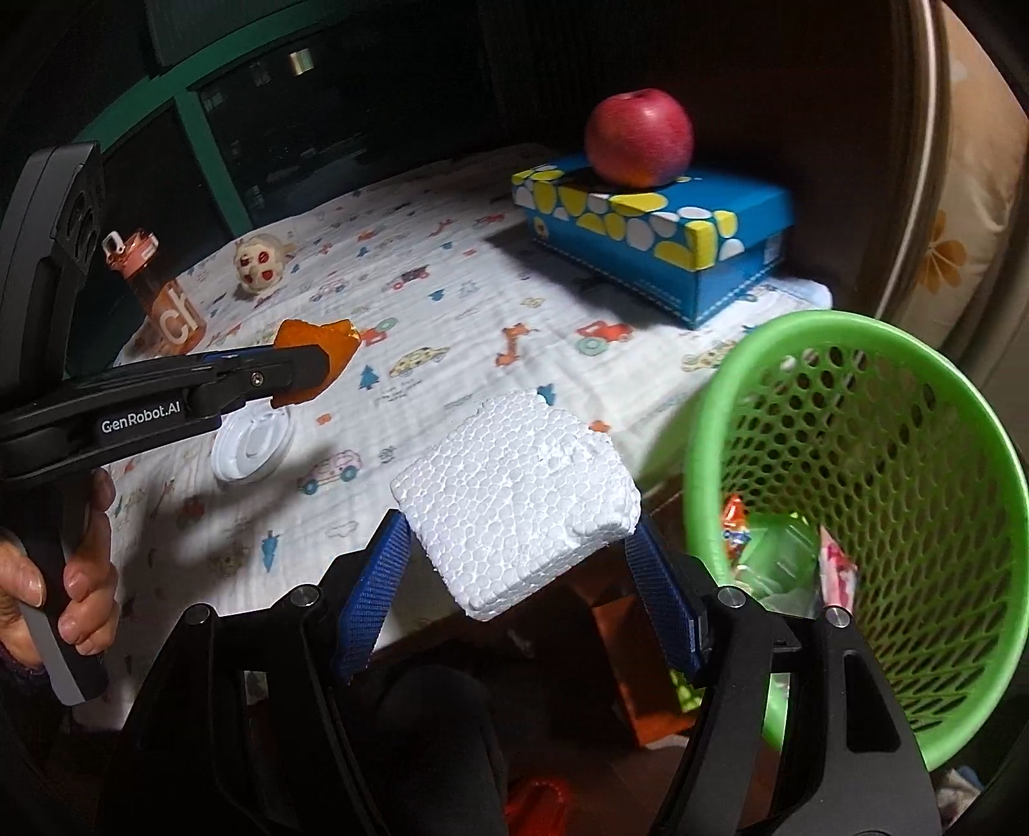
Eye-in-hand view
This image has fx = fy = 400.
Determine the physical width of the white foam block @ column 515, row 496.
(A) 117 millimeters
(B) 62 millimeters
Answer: (B)
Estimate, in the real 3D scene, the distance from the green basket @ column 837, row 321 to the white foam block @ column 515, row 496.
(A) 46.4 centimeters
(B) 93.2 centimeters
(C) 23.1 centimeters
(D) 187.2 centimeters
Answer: (C)
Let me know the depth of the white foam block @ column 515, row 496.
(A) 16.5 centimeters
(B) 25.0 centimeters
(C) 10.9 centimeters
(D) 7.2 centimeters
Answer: (C)
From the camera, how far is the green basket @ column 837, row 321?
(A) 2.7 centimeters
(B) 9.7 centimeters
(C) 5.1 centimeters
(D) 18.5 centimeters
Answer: (D)
